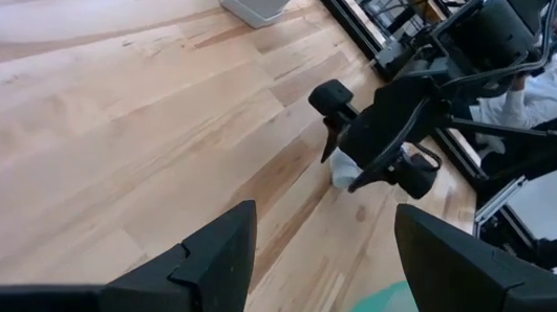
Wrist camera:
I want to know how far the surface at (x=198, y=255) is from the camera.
7.1 cm
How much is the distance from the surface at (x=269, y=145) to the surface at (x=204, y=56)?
15.1 cm
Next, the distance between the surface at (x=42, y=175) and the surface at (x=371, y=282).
39.3 cm
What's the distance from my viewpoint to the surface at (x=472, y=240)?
7.6 cm
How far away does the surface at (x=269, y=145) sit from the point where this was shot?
46.4 cm
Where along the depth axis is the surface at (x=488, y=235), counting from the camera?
81.1 cm
